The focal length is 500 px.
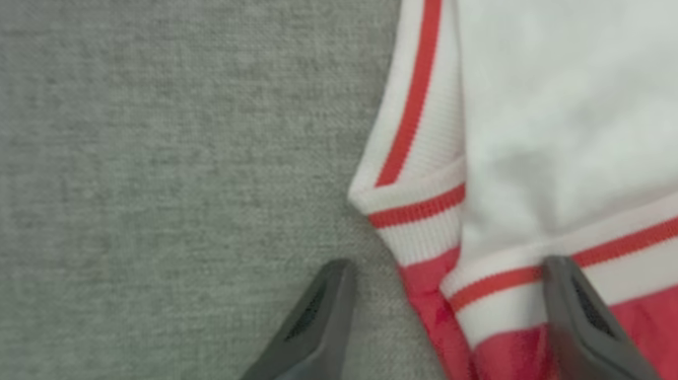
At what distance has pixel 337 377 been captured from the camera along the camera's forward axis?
0.086 meters

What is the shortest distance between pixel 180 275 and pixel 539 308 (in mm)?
68

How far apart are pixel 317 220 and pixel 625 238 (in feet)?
0.198

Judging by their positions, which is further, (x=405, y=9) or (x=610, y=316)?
(x=405, y=9)

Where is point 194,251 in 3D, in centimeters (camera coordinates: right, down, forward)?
(-2.7, 1.2, 9.9)

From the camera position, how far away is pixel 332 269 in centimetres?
9.3

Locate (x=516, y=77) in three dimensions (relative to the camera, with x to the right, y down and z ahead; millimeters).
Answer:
(33, -22, 92)

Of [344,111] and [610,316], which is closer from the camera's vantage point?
[610,316]

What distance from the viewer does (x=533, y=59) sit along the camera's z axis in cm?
9.3

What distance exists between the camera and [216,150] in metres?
0.101

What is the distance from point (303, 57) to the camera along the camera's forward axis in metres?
0.101

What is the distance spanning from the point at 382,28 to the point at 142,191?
0.055 metres

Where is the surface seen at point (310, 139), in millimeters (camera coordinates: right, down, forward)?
(-5, -10, 99)

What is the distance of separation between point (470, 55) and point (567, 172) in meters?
0.029

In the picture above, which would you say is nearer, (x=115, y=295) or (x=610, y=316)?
(x=610, y=316)

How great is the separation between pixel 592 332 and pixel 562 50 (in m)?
0.054

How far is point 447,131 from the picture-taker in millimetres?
93

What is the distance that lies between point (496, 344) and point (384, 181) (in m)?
0.037

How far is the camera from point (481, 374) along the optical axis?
87mm

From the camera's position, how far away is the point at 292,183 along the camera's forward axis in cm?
9.8

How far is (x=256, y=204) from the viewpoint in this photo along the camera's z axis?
3.89 inches
